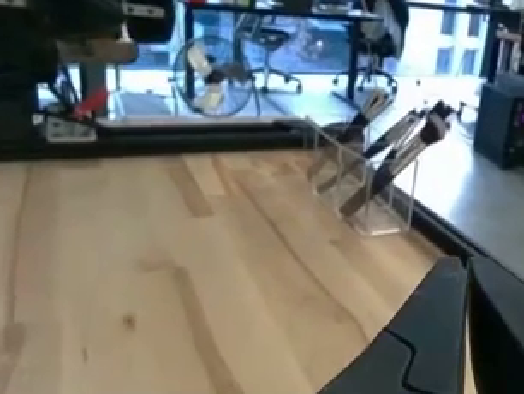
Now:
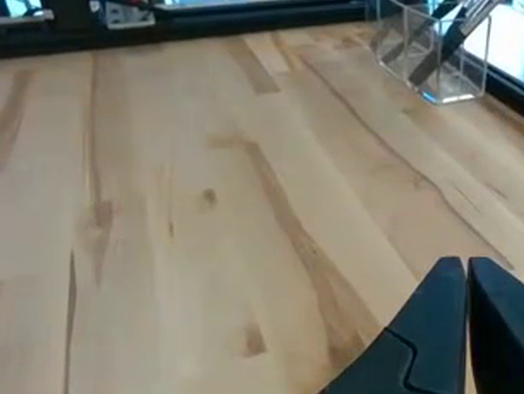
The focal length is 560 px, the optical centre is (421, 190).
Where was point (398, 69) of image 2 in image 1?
[330, 199]
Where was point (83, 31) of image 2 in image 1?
[20, 143]
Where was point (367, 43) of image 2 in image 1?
[303, 172]
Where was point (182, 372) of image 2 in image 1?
out of view
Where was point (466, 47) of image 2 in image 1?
[395, 183]
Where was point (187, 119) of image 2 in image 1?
[116, 239]
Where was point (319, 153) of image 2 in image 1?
[245, 281]
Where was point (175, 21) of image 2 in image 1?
[116, 138]
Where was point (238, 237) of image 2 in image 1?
[154, 366]
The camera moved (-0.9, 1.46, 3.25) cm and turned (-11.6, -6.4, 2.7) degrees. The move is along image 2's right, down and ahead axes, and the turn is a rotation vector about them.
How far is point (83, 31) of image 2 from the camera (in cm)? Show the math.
Same point in image 1: (20, 143)
Lens distortion: too large to triangulate
Depth by eye ~ 62.1 cm
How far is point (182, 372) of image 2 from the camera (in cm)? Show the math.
Same point in image 1: out of view, so can't triangulate
Depth by eye ~ 25.4 cm
